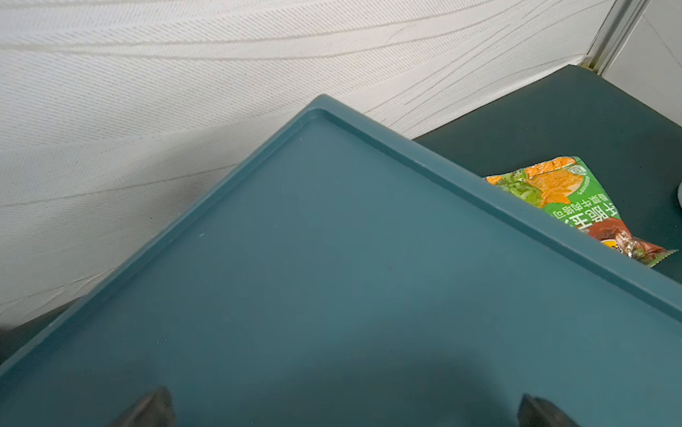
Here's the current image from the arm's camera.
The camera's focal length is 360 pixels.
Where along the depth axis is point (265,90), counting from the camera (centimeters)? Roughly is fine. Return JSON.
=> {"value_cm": 34}
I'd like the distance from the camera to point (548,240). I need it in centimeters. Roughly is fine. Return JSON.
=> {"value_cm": 13}
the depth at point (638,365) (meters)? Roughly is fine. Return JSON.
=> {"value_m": 0.11}
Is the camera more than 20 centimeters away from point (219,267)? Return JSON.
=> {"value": false}
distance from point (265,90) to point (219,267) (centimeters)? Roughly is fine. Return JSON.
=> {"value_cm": 24}
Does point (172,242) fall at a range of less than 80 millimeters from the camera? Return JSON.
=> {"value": false}
